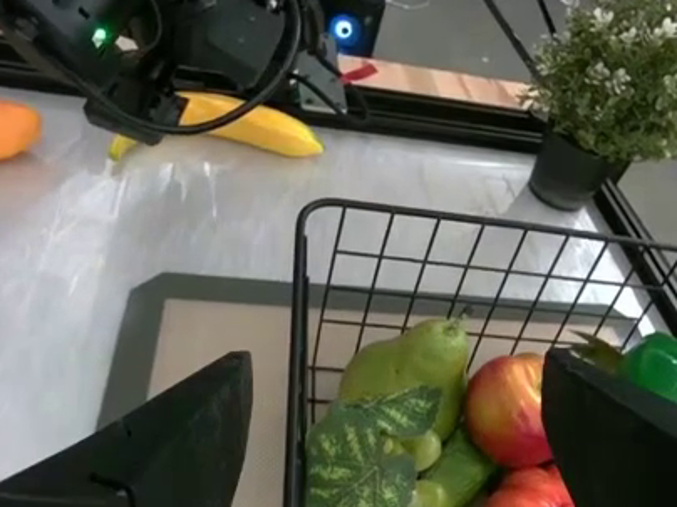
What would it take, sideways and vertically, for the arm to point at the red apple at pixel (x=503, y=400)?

Right by 6.7 cm, then down by 10.3 cm.

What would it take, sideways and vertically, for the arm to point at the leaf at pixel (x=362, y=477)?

Left by 0.9 cm, then down by 9.3 cm.

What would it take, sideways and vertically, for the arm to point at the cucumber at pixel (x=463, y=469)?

Right by 4.9 cm, then down by 14.8 cm.

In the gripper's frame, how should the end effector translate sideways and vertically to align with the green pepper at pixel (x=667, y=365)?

Right by 16.3 cm, then down by 9.2 cm.

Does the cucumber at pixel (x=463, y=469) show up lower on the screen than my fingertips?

Yes.

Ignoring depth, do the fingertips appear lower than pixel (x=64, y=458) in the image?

No.

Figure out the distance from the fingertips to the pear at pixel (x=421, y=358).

19.4 cm.

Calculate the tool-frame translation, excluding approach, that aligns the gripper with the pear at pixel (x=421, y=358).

Right by 2.4 cm, then down by 8.7 cm.

